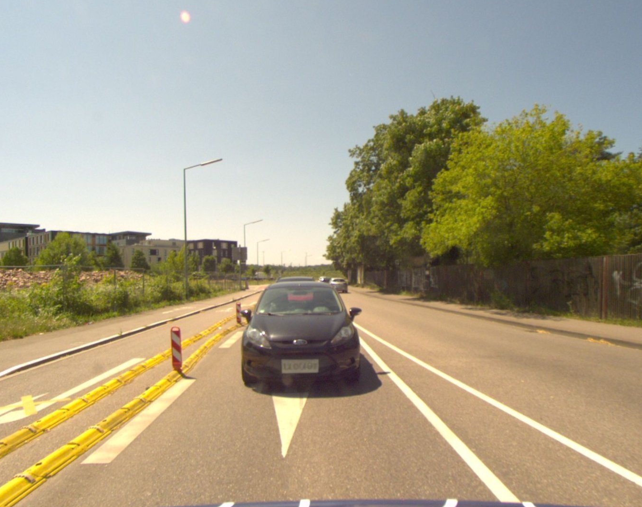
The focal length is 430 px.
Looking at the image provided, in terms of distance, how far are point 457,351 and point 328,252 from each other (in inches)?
2394

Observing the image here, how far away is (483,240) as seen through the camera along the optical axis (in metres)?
18.2

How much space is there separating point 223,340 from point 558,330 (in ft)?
31.7

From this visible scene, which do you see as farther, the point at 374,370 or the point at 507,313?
the point at 507,313

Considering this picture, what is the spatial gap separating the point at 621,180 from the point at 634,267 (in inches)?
272

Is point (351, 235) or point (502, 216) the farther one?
point (351, 235)

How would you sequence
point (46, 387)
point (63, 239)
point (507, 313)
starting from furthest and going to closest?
point (63, 239) > point (507, 313) > point (46, 387)

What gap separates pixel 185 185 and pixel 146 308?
9.53 metres

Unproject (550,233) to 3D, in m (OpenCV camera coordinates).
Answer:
(9.32, -0.76, 18.21)

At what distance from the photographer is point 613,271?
13.5m

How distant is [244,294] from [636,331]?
109 feet

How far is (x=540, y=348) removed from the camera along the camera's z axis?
402 inches

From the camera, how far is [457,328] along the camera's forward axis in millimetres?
14106

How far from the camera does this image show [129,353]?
974cm

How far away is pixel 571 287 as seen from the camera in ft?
50.1

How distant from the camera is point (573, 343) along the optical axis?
11.2 meters

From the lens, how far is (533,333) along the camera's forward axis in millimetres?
13143

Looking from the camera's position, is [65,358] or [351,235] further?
[351,235]

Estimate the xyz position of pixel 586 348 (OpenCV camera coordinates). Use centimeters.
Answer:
(620, 225, 1026)

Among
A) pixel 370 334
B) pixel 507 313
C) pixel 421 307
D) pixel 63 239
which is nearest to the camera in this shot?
pixel 370 334

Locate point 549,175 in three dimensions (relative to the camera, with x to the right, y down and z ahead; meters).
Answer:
(8.63, -2.89, 17.03)

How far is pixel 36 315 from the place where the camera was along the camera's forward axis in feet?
45.8

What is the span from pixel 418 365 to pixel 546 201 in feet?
40.7
